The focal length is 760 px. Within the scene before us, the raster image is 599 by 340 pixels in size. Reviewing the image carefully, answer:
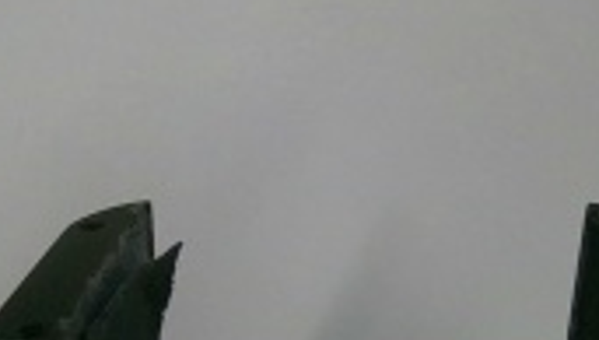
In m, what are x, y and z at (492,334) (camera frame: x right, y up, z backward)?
(0.050, -0.043, -0.194)

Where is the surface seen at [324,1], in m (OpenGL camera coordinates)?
(0.008, 0.057, -0.261)

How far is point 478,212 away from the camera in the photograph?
216mm

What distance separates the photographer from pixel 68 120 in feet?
0.733

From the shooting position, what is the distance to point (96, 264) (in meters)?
0.083

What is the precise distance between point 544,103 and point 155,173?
0.123 meters

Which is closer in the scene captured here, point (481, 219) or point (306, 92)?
point (481, 219)

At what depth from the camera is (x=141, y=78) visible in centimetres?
23.5

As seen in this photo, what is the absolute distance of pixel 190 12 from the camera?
25.3 centimetres

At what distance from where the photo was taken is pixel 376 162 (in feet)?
0.731

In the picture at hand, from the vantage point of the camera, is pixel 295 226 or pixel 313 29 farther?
pixel 313 29

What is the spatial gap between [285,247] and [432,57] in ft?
0.284

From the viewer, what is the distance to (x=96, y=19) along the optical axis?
9.78 inches

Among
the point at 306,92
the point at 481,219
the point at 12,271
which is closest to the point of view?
the point at 12,271

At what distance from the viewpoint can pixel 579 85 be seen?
24.8 cm

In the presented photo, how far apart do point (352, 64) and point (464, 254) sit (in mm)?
73

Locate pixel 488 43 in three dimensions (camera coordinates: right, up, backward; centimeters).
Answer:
(6.3, 4.2, -25.5)

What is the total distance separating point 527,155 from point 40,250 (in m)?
0.142

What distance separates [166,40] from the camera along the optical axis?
24.5 cm

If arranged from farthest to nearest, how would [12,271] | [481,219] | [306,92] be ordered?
[306,92]
[481,219]
[12,271]

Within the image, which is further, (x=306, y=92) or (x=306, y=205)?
(x=306, y=92)

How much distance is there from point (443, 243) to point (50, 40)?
0.137m
